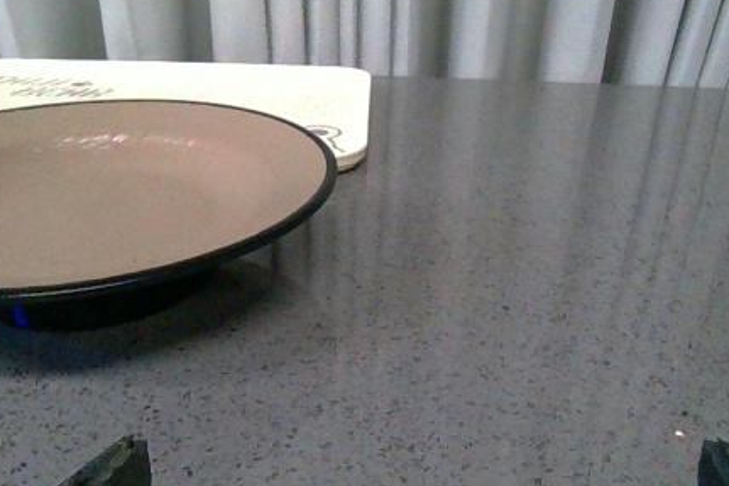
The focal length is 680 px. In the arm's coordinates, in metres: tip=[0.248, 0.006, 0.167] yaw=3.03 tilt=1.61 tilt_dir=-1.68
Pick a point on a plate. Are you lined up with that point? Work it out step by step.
Plate: at (76, 198)
Where the gripper would land if lowered straight down: below the image
Offset right in the image ≈ -0.149 m
Offset up in the image ≈ 0.246 m
Image right, in the arm's axes = (cos(yaw), sin(yaw)) = (cos(3.03), sin(3.03)) = (-0.994, 0.111)
Image up, in the arm's axes = (-sin(yaw), cos(yaw)) = (-0.111, -0.994)
Move = offset right × image right + offset up × image up = -0.149 × (-0.994, 0.111) + 0.246 × (-0.111, -0.994) = (0.121, -0.261) m
Target = tip + move = (0.248, 0.006) + (0.121, -0.261) = (0.369, -0.255) m
Length of the move = √(0.121² + (-0.261)²) = 0.288 m
Lined up (within 0.02 m)? 0.288 ≥ 0.02, so no
